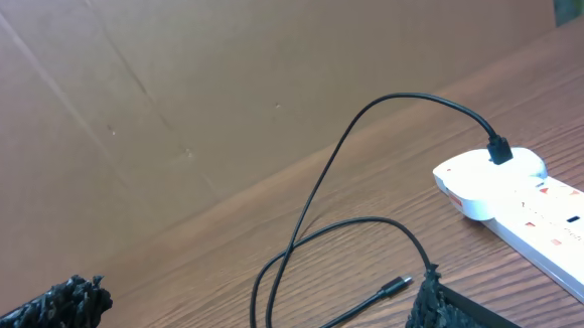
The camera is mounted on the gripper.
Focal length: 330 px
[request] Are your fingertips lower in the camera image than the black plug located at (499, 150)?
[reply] yes
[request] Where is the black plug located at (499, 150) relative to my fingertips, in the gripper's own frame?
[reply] right: 0.199 metres; down: 0.021 metres; forward: 0.183 metres
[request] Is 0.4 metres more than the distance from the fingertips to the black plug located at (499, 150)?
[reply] yes
